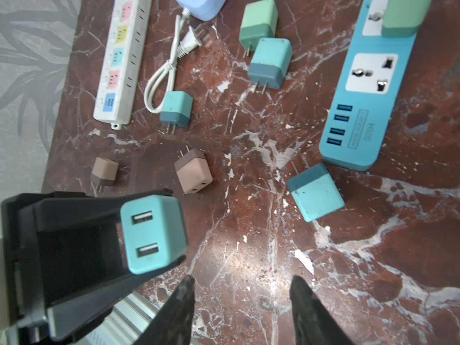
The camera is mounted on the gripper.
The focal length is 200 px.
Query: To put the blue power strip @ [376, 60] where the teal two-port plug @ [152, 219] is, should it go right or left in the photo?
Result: left
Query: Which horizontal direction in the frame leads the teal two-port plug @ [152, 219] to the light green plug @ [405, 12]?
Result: right
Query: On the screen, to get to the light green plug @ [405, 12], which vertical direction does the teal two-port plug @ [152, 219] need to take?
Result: up
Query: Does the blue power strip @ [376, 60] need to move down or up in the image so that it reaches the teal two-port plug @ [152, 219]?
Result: down
